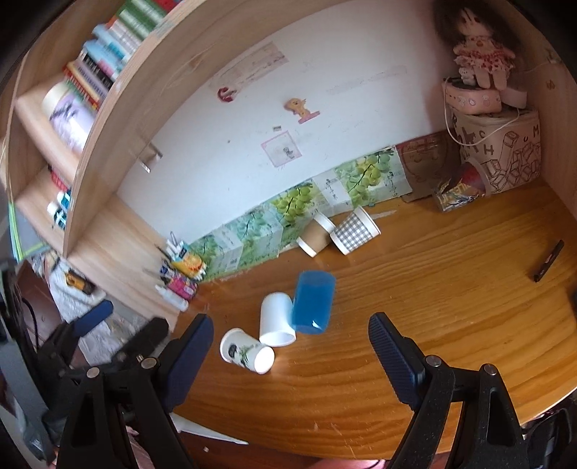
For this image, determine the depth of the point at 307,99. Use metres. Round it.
0.37 metres, roughly.
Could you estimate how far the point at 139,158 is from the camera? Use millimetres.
It's roughly 478 millimetres from the lens.
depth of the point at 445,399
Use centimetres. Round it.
Approximately 5 centimetres.
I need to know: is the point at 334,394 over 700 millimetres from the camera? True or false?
false
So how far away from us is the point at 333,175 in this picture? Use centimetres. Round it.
Depth: 50 centimetres.
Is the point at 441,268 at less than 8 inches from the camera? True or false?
false
